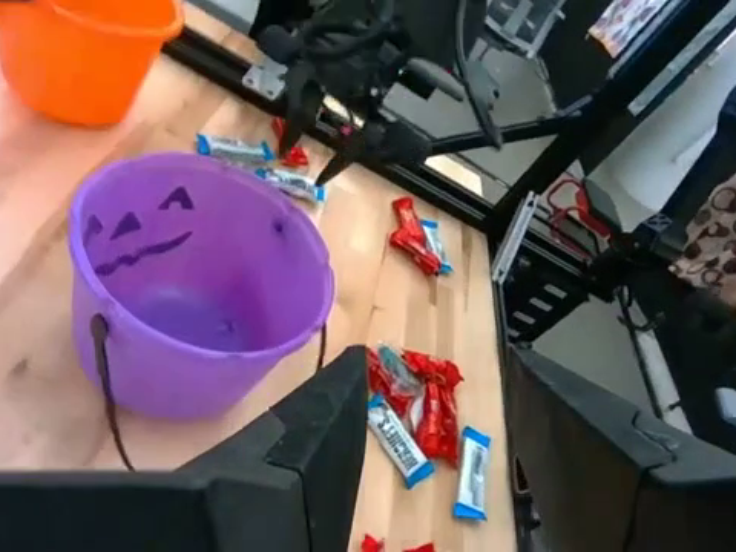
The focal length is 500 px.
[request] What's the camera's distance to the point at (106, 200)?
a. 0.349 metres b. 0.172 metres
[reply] a
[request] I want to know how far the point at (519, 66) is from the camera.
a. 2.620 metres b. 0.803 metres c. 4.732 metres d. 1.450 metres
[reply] c
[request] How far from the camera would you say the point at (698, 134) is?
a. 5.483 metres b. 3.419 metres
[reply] b
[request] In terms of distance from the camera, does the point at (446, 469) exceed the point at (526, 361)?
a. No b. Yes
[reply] b
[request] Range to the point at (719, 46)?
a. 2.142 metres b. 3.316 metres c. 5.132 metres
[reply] b
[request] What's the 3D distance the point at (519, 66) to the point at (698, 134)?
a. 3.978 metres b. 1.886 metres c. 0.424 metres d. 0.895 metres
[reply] b
